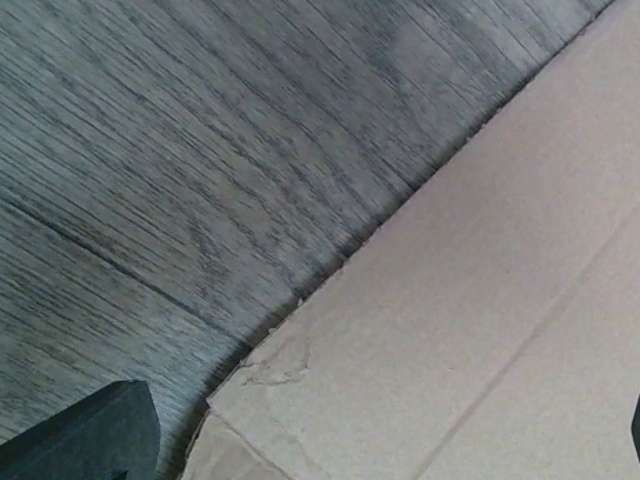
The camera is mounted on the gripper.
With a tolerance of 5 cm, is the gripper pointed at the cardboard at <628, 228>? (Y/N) N
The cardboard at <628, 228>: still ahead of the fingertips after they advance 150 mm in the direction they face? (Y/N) N
